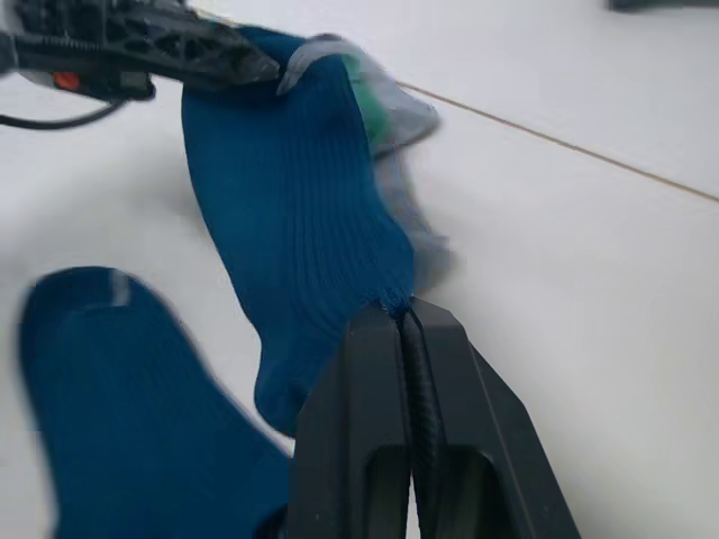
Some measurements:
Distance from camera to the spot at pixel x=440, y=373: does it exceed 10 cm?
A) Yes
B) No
B) No
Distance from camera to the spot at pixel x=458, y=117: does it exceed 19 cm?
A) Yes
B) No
A) Yes
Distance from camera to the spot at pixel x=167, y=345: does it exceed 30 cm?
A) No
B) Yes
A) No
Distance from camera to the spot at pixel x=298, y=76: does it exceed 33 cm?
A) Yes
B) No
B) No
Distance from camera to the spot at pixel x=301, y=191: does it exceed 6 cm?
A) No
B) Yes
B) Yes
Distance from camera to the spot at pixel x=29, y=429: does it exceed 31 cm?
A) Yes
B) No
B) No
